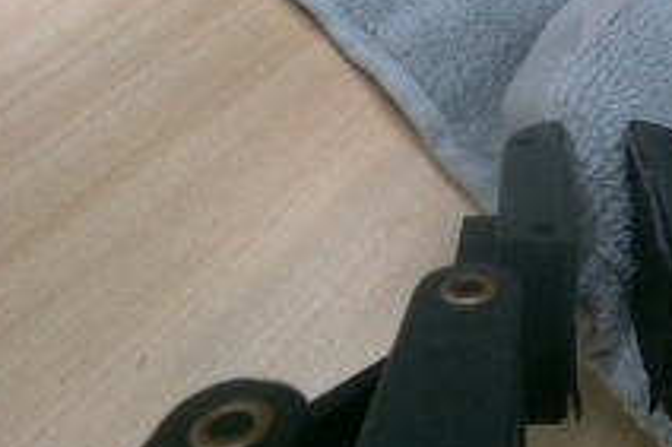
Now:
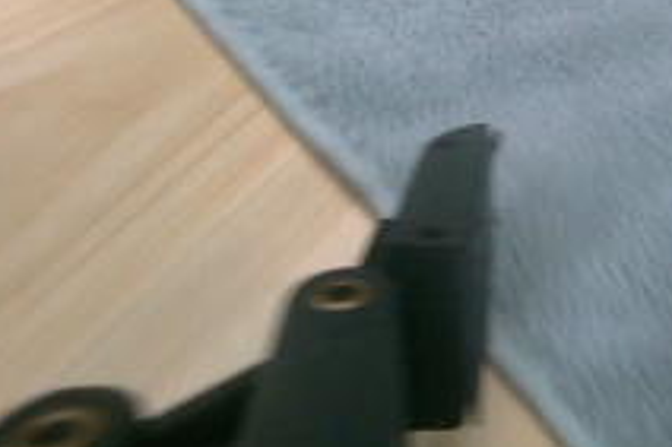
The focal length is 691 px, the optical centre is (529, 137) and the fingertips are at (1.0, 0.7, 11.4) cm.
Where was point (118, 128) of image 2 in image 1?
out of view
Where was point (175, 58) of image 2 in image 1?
out of view
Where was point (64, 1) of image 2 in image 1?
out of view
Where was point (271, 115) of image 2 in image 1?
out of view
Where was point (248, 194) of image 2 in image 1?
[220, 23]
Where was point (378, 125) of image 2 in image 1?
out of view
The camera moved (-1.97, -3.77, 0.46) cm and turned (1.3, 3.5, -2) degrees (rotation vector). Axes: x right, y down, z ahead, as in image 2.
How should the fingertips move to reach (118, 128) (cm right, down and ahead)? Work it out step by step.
In image 1: out of view, so can't triangulate
Depth ~ 14.9 cm
Right of the camera = (x - centre x) * depth / focal length = (118 - 529) * 14.9 / 691 = -8.9 cm
Down from the camera = (y - centre y) * depth / focal length = (128 - 137) * 14.9 / 691 = -0.2 cm
From the fingertips = (right, down, depth) - fingertips = (-8.9, -0.2, 14.9) - (1.0, 0.7, 11.4) = (-9.9, -0.9, 3.5) cm
Is that point where the fingertips would close? no
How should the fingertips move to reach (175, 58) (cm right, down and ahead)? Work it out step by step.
In image 1: out of view, so can't triangulate
Depth ~ 16.3 cm
Right of the camera = (x - centre x) * depth / focal length = (175 - 529) * 16.3 / 691 = -8.4 cm
Down from the camera = (y - centre y) * depth / focal length = (58 - 137) * 16.3 / 691 = -1.9 cm
From the fingertips = (right, down, depth) - fingertips = (-8.4, -1.9, 16.3) - (1.0, 0.7, 11.4) = (-9.4, -2.6, 4.9) cm
Is that point where the fingertips would close? no
